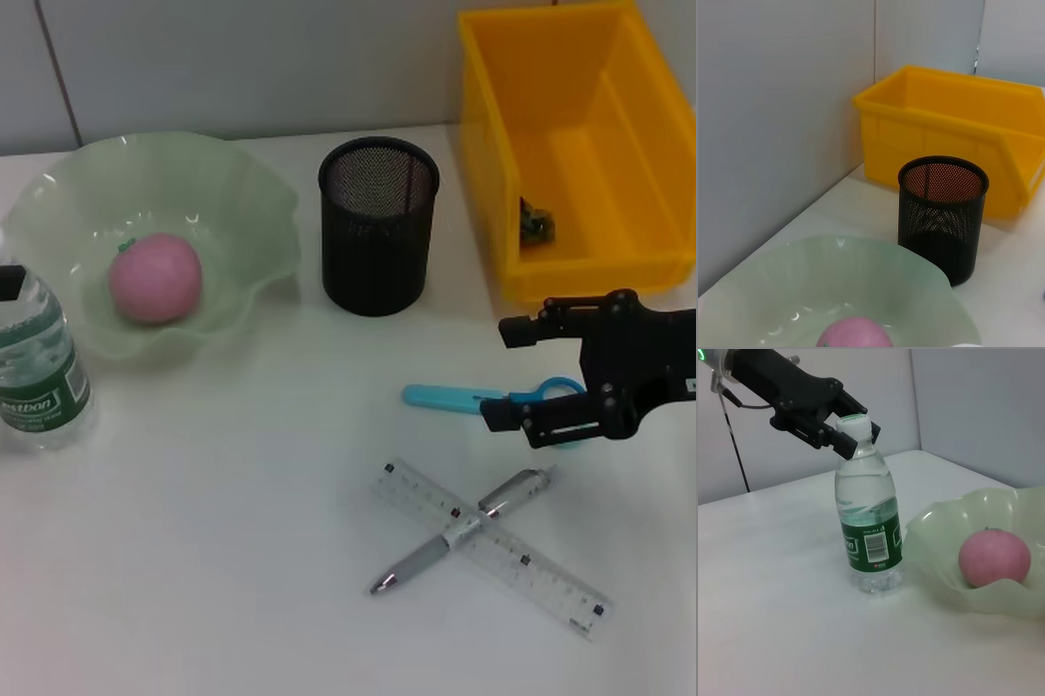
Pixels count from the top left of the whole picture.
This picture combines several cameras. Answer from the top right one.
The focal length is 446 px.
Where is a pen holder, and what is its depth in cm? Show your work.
Location: (944, 212)
Edges: (899, 212), (979, 226)
Apparent span = √((979 − 899)² + (226 − 212)²) = 81 px
Real span ≈ 7.5 cm
Distance = focal length × real span ÷ apparent span = 446 × 7.5 ÷ 81 = 41.3 cm
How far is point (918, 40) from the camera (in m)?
0.68
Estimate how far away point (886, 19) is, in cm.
58.6
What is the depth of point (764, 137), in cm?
46.0
